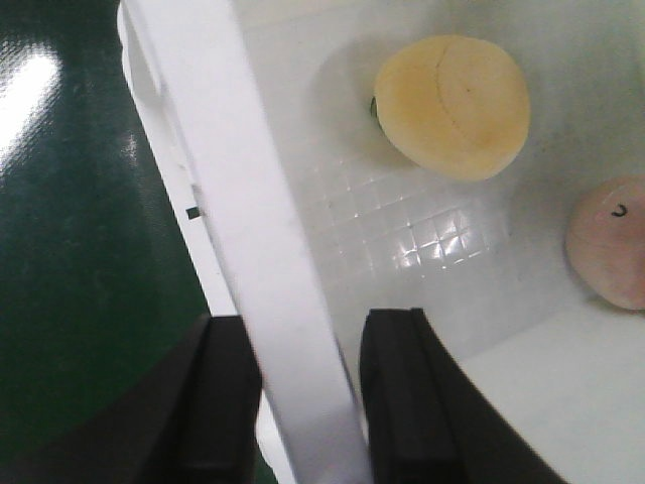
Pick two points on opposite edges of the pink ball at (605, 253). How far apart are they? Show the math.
Physical size ≈ 7.9 cm
Endpoints: (605, 183), (605, 297)
Size in pixels = 297 − 183 = 114 px
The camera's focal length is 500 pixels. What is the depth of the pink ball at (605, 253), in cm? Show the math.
Distance from the camera = focal length × physical size ÷ size in pixels = 500 × 7.9 ÷ 114 = 34.6 cm
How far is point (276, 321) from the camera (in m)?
0.08
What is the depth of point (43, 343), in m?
0.31
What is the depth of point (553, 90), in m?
0.35
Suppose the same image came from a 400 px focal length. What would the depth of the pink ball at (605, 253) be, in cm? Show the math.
Distance from the camera = focal length × physical size ÷ size in pixels = 400 × 7.9 ÷ 114 = 27.7 cm
